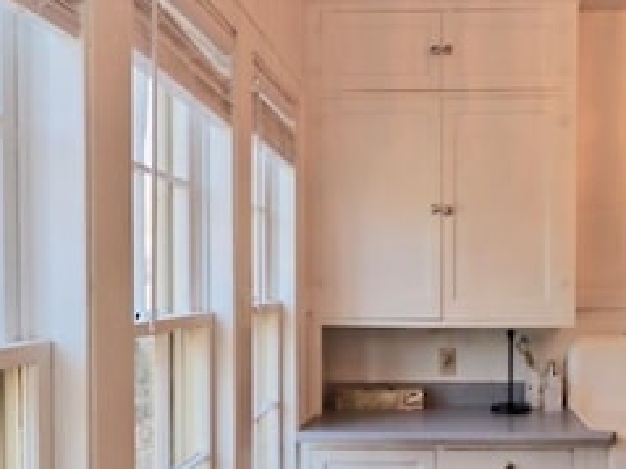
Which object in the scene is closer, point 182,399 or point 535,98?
point 182,399

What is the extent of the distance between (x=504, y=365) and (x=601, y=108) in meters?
1.27

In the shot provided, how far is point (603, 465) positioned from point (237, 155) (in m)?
1.80

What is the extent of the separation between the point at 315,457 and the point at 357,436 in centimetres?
20

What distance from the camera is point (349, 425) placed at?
2.94 m

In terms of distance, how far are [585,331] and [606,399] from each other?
1.06 feet

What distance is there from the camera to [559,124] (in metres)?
3.03

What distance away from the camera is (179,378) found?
1.95m

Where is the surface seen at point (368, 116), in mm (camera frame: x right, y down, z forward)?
(250, -483, 3165)

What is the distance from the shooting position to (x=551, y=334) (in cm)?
331

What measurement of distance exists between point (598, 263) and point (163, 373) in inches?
88.6

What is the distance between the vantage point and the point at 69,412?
4.04 feet

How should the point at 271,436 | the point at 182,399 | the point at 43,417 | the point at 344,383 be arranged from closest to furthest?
1. the point at 43,417
2. the point at 182,399
3. the point at 271,436
4. the point at 344,383

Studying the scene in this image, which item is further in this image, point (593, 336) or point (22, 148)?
point (593, 336)

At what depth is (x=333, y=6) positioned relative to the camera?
3.20 metres

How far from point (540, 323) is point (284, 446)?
1.17 meters

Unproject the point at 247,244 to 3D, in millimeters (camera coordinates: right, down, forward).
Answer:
(-180, 40, 2243)

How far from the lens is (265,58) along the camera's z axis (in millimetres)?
2500

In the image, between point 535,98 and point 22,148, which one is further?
point 535,98

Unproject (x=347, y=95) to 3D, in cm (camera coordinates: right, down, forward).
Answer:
(16, -57, 318)

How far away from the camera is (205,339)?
2.06 meters

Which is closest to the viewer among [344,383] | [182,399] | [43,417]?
[43,417]

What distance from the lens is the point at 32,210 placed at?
1.26 metres
